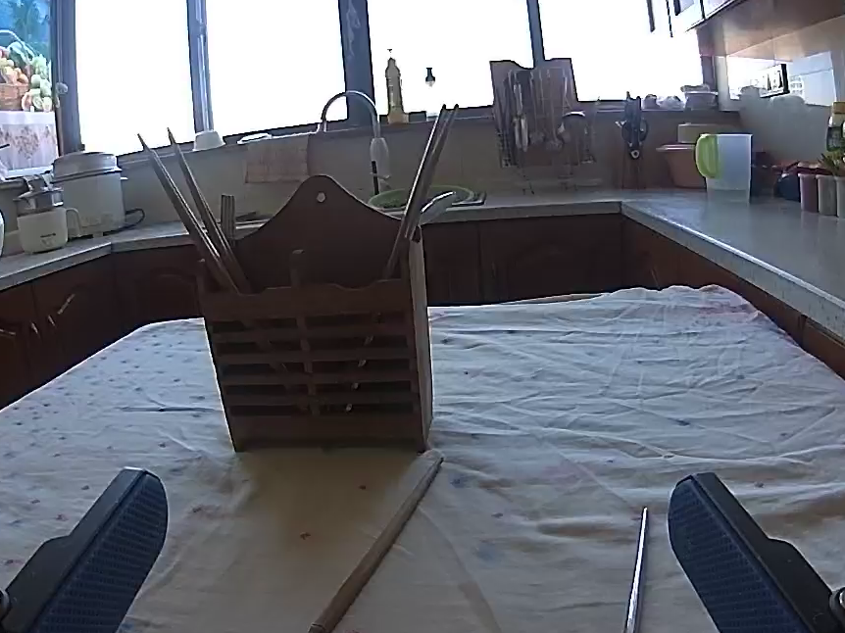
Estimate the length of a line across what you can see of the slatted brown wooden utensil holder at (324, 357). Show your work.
Real span ≈ 19.3 cm
Opposite edges: (310, 178), (319, 445)
Span in pixels = √((319 − 310)² + (445 − 178)²) = 267 px
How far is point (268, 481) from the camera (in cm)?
36.5
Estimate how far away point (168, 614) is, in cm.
23.9
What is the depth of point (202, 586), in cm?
26.1
